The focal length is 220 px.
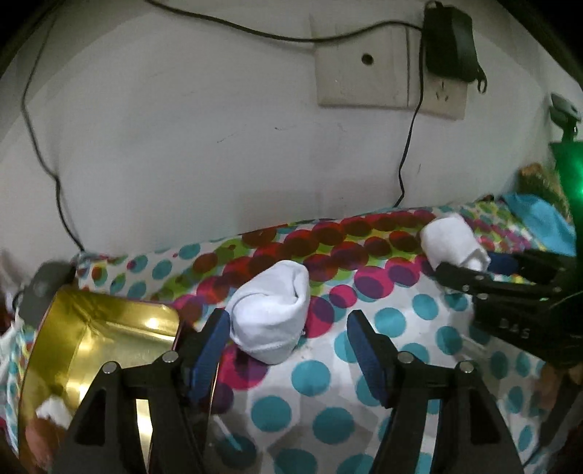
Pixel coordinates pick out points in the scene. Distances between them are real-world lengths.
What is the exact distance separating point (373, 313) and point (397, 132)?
16.3cm

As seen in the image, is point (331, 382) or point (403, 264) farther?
point (403, 264)

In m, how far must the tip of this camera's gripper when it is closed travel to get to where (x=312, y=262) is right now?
0.066

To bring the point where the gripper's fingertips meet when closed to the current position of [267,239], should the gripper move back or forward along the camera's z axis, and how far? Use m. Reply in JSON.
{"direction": "forward", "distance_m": 0.081}

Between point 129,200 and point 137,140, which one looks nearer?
point 137,140

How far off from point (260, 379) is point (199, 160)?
17.3 centimetres

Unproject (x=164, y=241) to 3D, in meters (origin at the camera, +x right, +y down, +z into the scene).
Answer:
(-0.135, -0.011, 0.219)

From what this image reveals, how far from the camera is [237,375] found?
12.5 cm

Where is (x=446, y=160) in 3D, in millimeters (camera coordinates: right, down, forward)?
(182, -105, 193)

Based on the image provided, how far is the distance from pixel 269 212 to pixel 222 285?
0.277 ft

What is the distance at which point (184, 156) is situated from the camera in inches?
6.41

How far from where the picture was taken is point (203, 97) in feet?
0.432

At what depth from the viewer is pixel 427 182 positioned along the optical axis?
21.2 cm

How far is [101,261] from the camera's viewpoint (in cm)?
20.5

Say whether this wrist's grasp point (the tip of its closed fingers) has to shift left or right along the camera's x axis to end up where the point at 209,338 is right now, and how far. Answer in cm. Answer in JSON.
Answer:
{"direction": "left", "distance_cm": 3.2}

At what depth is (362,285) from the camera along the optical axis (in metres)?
0.166

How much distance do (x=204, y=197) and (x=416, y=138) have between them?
214 millimetres

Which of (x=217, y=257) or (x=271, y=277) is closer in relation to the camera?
(x=271, y=277)

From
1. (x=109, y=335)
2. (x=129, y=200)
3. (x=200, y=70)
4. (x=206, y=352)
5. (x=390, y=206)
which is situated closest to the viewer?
(x=206, y=352)

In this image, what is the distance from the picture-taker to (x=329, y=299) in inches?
6.32

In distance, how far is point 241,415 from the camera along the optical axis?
106 millimetres

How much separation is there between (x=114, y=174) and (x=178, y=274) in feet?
0.387

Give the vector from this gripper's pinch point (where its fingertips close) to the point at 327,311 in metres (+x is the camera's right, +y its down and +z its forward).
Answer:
(0.028, 0.008, 0.024)

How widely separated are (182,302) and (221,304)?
0.037 m

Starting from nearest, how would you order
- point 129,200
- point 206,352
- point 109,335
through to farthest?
point 206,352
point 109,335
point 129,200

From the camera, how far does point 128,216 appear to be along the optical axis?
0.189 m

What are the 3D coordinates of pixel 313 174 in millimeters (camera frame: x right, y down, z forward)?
(23, -70, 194)
